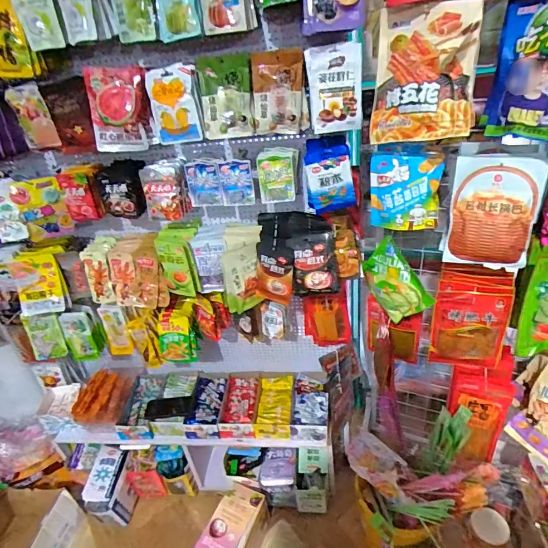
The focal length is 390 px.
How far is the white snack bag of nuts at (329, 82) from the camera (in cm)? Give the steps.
Edges: (332, 44), (341, 131)
Real span ≈ 18.7 cm
Span in pixels = sqrt((341 - 332)^2 + (131 - 44)^2) = 87 px
Depth = focal length * real span / span in pixels = 390 * 18.7 / 87 = 83.8 cm
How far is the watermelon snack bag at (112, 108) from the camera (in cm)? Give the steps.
Edges: (112, 67), (126, 152)
Real span ≈ 19.5 cm
Span in pixels = sqrt((126 - 112)^2 + (152 - 67)^2) = 86 px
Depth = focal length * real span / span in pixels = 390 * 19.5 / 86 = 88.4 cm
